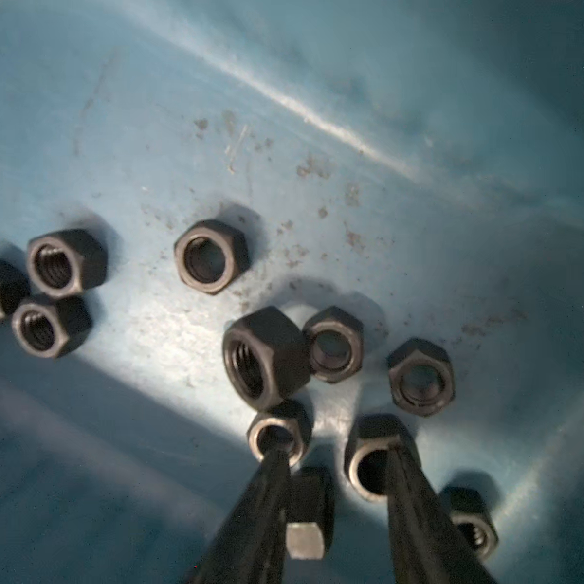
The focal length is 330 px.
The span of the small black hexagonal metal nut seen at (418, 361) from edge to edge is 1.7cm.
